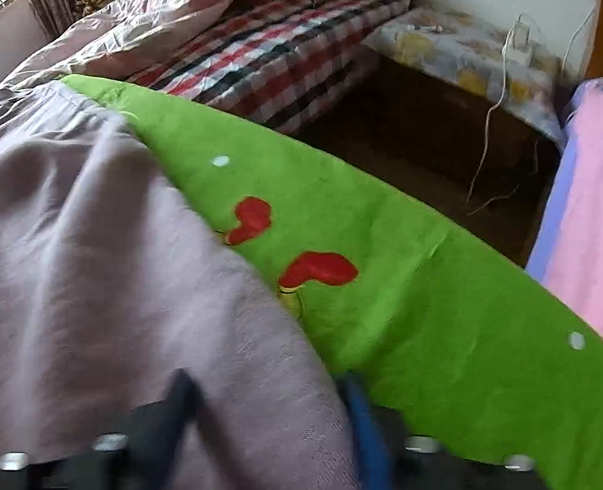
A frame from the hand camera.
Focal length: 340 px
distance from the point at (499, 289) to the point at (252, 458)? Answer in centimetres. A rough figure will do. Spell it out. Answer: twelve centimetres
So how far is the point at (266, 479) from the point at (86, 308)? Answer in centimetres. A rough figure will do. Spell it out. Answer: ten centimetres
What's the depth to the point at (86, 308)? Answer in centimetres. A rough figure will do. Spell it out. Answer: twelve centimetres
When you look at this photo, can you tell me which of the two, the point at (266, 479) or the point at (124, 135), is positioned farther away from the camera that took it? Answer: the point at (124, 135)
Estimate the true distance between the point at (258, 350) and the point at (91, 315). Answer in centimetres. A rough figure will do. Spell it out. Answer: seven centimetres
